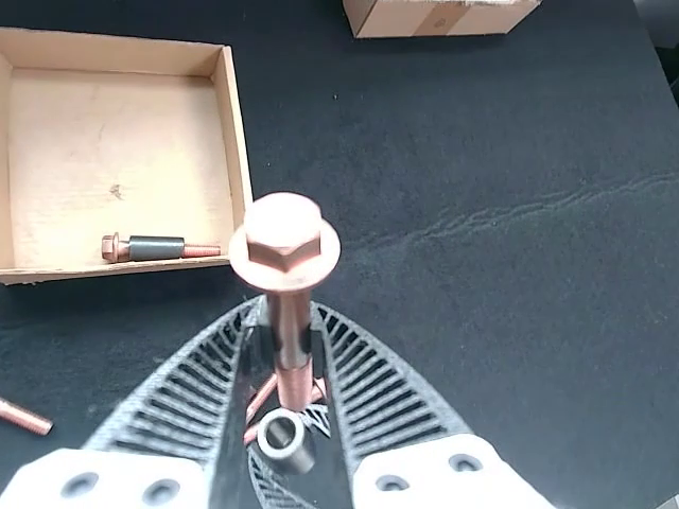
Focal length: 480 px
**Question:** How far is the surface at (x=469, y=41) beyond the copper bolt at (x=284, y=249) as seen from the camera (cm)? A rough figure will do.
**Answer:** 44

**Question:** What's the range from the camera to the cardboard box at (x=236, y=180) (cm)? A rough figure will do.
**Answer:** 37

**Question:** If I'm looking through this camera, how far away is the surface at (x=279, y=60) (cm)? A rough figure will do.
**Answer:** 43

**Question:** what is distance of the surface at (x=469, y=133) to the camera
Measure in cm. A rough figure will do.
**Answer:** 48

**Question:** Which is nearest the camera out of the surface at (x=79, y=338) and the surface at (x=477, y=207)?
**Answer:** surface at (x=79, y=338)

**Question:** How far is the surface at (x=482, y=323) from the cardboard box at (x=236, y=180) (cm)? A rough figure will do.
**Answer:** 24

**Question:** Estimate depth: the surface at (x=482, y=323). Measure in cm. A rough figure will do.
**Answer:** 42

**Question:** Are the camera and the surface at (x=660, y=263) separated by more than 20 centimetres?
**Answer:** Yes

